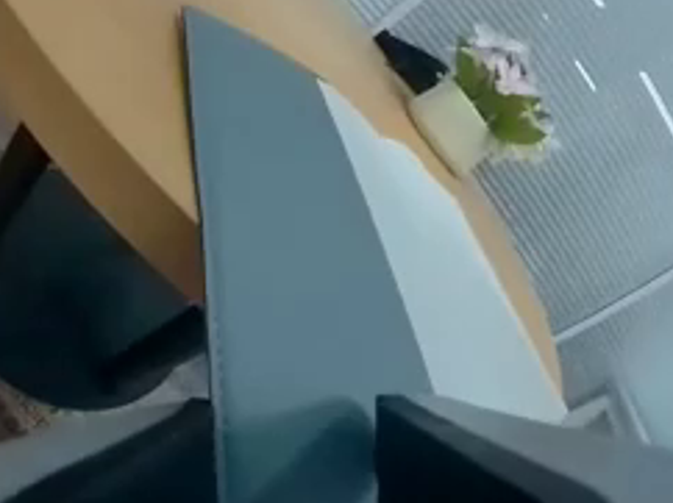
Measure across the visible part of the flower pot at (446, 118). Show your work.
Physical span ≈ 11.6 cm
Edge pixels: (426, 92), (480, 160)
Span in the image = √((480 − 426)² + (160 − 92)²) = 87 px
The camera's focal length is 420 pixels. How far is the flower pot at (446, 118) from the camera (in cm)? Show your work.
Depth = focal length × physical span ÷ span in the image = 420 × 11.6 ÷ 87 = 56.0 cm
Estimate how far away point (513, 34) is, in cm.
96.8
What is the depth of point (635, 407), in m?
1.165
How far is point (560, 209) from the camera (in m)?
1.068
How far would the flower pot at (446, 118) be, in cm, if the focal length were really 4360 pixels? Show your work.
Depth = focal length × physical span ÷ span in the image = 4360 × 11.6 ÷ 87 = 581.3 cm
